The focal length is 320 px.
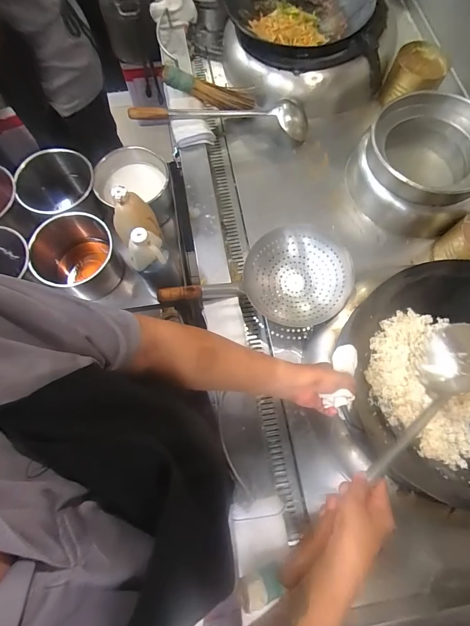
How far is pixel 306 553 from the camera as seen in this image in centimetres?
39.6

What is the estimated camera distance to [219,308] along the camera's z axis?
2.449 ft

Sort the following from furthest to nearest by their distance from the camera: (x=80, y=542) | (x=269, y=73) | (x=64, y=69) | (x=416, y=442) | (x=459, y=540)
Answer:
(x=269, y=73), (x=64, y=69), (x=459, y=540), (x=416, y=442), (x=80, y=542)

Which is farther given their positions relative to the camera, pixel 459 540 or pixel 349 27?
pixel 349 27

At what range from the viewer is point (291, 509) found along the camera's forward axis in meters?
0.688

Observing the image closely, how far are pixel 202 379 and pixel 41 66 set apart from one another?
88.7 cm

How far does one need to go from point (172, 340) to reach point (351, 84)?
3.329ft

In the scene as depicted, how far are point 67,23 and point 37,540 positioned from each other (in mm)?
1066

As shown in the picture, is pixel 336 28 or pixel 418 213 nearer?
pixel 418 213

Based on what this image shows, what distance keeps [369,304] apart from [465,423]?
0.292 meters

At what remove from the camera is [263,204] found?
0.931m

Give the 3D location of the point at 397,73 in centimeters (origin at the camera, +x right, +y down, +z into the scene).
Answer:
(49.0, -72.0, 95.5)

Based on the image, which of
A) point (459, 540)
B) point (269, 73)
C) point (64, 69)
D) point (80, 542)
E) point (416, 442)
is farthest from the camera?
point (269, 73)

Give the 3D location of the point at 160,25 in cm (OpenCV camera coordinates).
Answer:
(-24.4, -94.4, 104.0)

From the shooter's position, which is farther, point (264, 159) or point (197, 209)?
point (264, 159)

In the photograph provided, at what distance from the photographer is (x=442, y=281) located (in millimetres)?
638

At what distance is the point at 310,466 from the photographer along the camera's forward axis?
708 millimetres

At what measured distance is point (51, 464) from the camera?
22.3 centimetres

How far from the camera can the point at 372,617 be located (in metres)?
0.597

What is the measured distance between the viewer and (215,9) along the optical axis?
1060mm

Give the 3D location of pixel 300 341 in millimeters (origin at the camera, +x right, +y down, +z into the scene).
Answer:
(167, 72, 806)

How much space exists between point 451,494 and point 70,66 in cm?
124.6

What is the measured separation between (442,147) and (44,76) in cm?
105.2
